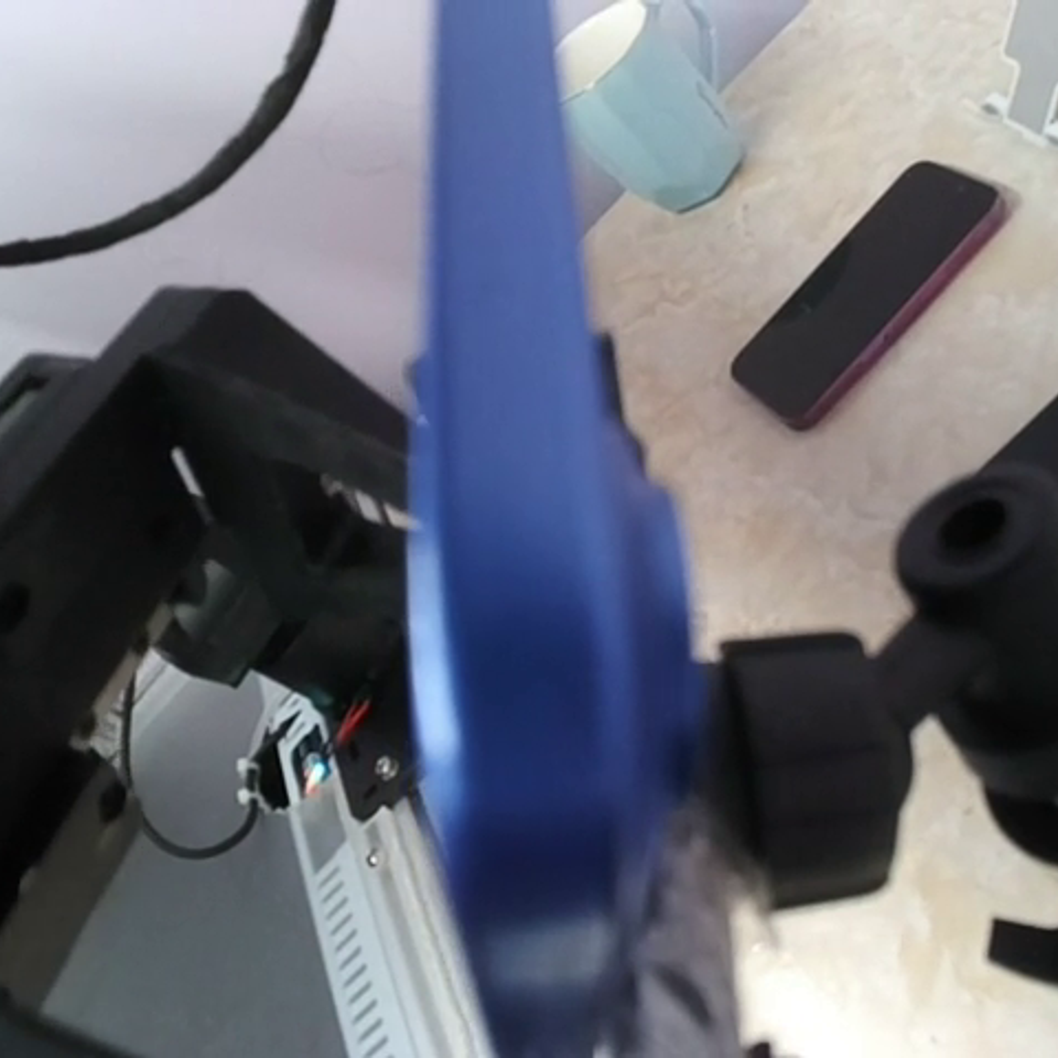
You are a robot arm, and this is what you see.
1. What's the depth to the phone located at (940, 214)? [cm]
50.1 centimeters
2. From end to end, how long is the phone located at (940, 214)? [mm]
146 millimeters
